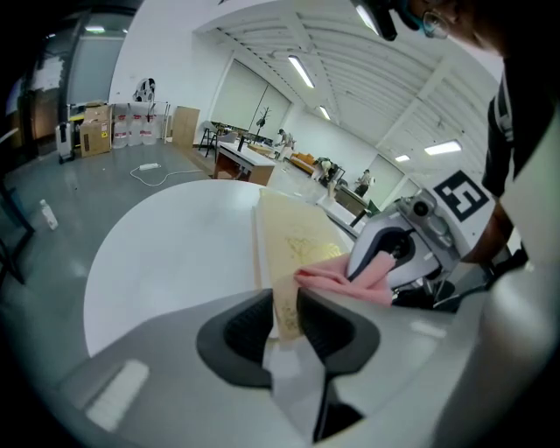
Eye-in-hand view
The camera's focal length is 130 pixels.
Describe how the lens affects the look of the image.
Wide fisheye distortion with dark corners

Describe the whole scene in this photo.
A gripper's dark fingers reach over a white round table holding a pale yellow, flat board-like object with brownish spots. On the right, another gripper device holds a pink cloth against it, with a person partly visible at the upper right. Behind them is a large white room with work tables, boxes, bottles and a few people in the distance.

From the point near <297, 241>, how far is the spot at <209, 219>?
About 14.7 cm apart.

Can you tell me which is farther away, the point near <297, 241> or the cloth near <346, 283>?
The point near <297, 241> is farther.

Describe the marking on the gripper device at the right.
A black-and-white square marker

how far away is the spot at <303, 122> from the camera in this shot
Somewhere near 513.9 cm.

